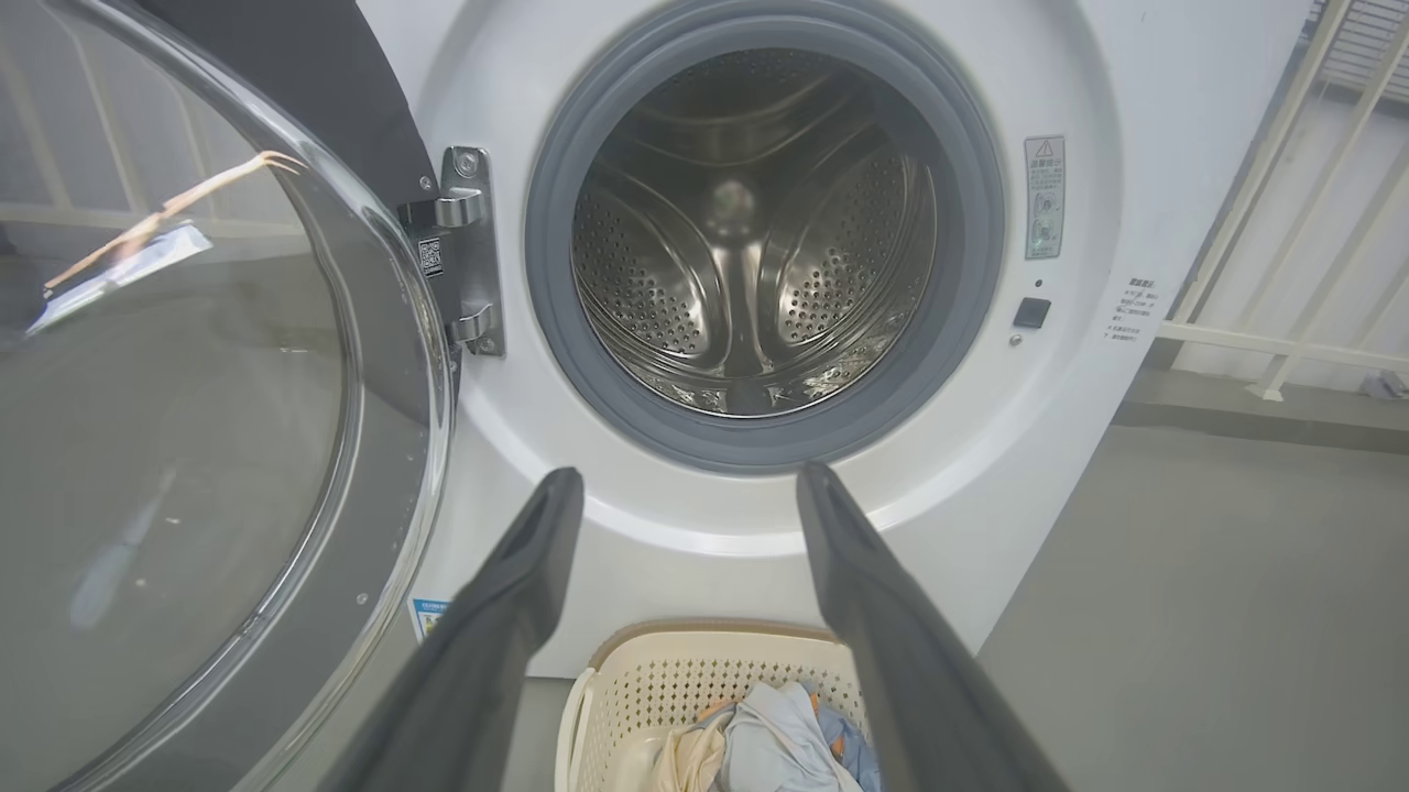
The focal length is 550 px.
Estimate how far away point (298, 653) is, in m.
0.27
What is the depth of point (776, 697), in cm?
47.2
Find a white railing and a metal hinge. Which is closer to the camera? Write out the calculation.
White railing: pixel (1249, 328), depth ≈ 122.3 cm
Metal hinge: pixel (452, 238), depth ≈ 32.0 cm
Comparison: 32.0 < 122.3
Closer: metal hinge
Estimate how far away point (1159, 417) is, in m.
1.26
